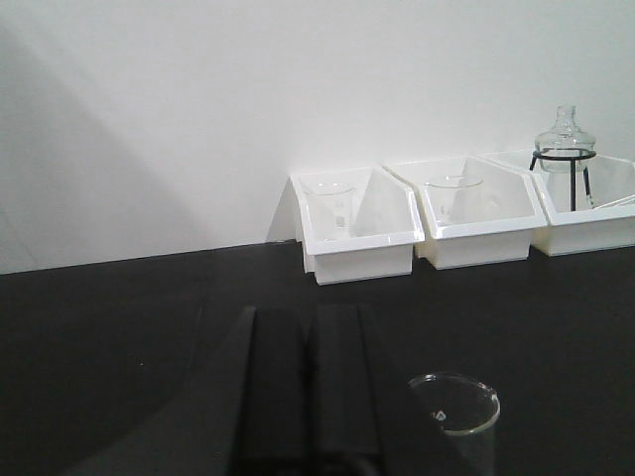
> Estimate the true distance between pixel (357, 163) and pixel (109, 294). Answer in a sentence.
The distance is about 42.8 centimetres.
> Estimate the true distance between pixel (196, 136) and pixel (85, 344). Answer in a sentence.
The distance is about 36.1 centimetres.
> Estimate the true distance between pixel (229, 300) and pixel (74, 299). Answer in a sentence.
The distance is about 21.9 centimetres.
> What's the range from the camera to pixel (196, 136)? Answer in a sentence.
I'd say 77.4 centimetres.
